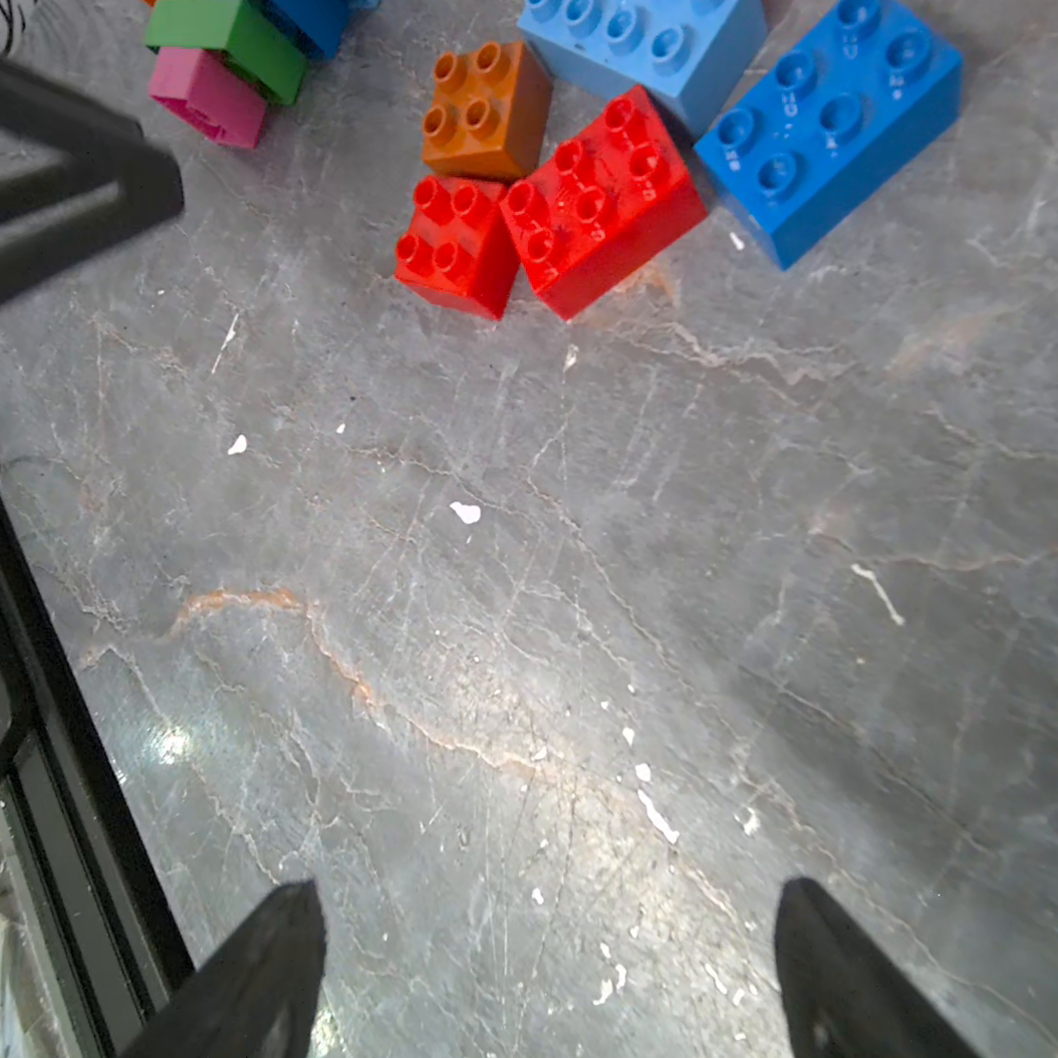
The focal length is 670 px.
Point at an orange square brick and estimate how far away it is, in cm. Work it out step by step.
Location: (486, 118)
Opposite edges: (432, 103), (547, 114)
Size in the image = sqrt((547 - 432)^2 + (114 - 103)^2) = 116 px
True size ≈ 3.5 cm
Depth = focal length * true size / size in the image = 670 * 3.5 / 116 = 20.2 cm
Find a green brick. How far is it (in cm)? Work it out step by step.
Location: (207, 22)
Opposite edges: (157, 5), (304, 69)
Size in the image = sqrt((304 - 157)^2 + (69 - 5)^2) = 160 px
True size ≈ 6.7 cm
Depth = focal length * true size / size in the image = 670 * 6.7 / 160 = 28.1 cm
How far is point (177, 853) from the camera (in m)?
0.255
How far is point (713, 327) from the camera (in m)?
0.177
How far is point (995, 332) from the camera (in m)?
0.146
